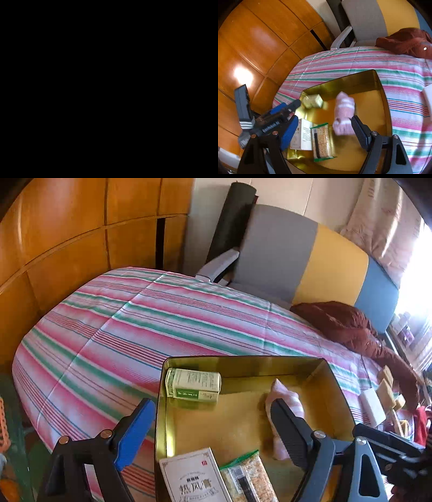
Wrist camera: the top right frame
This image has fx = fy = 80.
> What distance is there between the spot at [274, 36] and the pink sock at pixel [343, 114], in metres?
That's roughly 0.91 m.
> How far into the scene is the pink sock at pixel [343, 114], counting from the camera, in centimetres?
19 cm.
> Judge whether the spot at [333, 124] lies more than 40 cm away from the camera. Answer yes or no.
No.
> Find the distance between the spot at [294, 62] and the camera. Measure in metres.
I'd estimate 0.82 m.
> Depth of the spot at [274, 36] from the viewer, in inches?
Approximately 22 in.
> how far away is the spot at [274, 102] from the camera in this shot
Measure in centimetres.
57 cm, roughly.
